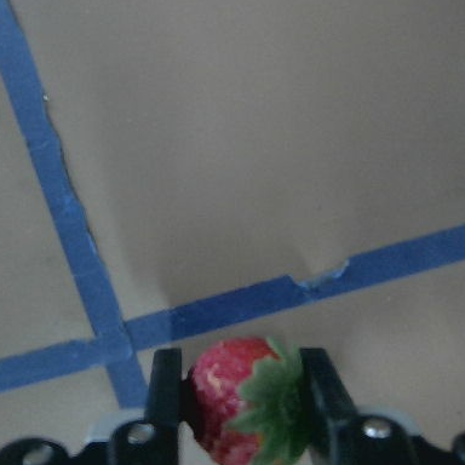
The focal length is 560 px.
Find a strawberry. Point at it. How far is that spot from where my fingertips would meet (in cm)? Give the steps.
Where the fingertips would meet: at (240, 383), depth ≈ 16.0 cm
Strawberry: at (248, 422), depth ≈ 13.7 cm
Ahead = object depth - fingertip depth = 13.7 - 16.0 = -2.3 cm
Right of the fingertips ≈ 0.0 cm
Down from the fingertips ≈ 0.1 cm
Distance = sqrt(ahead^2 + right^2 + down^2) = sqrt((-2.3)^2 + 0.0^2 + 0.1^2) = 2.3 cm
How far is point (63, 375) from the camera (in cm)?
16.7
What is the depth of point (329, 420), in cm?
12.0
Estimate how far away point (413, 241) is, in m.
0.15
